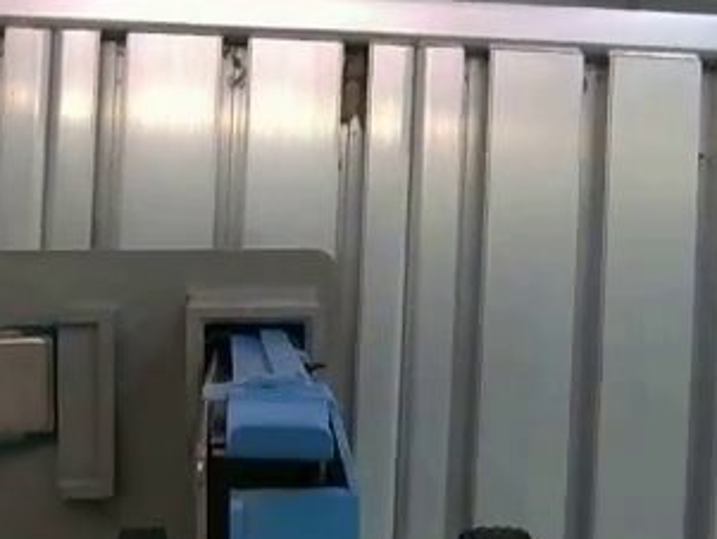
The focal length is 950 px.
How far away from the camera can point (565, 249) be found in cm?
32.2

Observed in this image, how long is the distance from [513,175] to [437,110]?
1.30 inches

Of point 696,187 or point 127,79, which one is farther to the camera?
point 696,187

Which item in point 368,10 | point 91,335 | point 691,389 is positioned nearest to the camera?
point 91,335

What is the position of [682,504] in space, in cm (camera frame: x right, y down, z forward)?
(10.6, 7.7, 33.1)

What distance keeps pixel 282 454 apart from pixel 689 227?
0.219 metres

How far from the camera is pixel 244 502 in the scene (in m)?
0.151

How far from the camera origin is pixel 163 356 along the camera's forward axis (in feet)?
0.966

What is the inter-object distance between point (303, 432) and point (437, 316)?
0.565 feet

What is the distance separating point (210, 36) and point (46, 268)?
9.2 centimetres

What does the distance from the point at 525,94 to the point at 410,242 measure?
0.203 feet

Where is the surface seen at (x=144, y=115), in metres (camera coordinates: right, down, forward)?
(-0.070, -0.050, 0.301)

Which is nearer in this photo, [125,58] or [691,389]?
[125,58]

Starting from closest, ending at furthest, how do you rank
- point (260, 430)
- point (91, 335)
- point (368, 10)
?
point (260, 430) < point (91, 335) < point (368, 10)

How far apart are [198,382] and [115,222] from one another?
0.065m

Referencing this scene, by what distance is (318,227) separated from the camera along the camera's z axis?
31.0 cm

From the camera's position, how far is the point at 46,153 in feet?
0.980

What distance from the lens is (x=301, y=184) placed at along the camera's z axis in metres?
0.309

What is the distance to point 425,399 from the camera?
12.51 inches

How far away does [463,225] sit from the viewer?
0.319 m

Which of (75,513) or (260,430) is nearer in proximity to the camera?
(260,430)

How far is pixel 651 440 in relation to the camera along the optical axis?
328 millimetres

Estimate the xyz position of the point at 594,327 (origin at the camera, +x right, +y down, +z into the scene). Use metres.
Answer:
(0.077, 0.019, 0.326)
